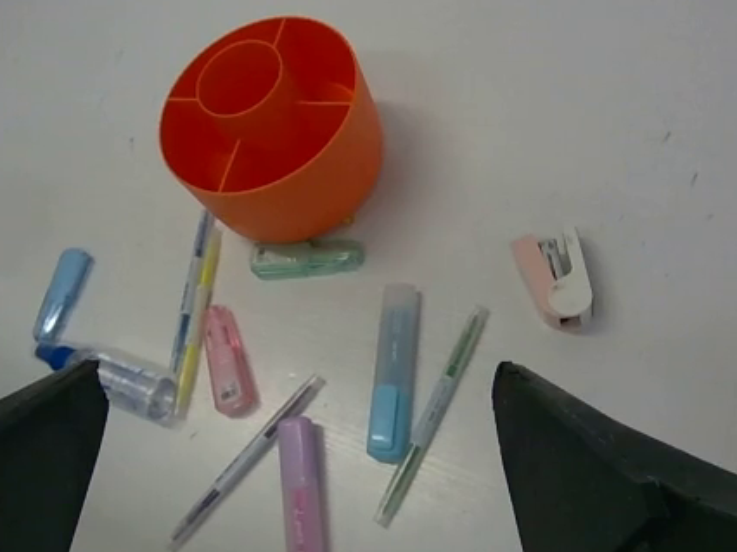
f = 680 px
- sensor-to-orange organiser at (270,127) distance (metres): 0.439
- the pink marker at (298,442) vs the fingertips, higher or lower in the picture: lower
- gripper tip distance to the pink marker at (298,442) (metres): 0.300
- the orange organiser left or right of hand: left
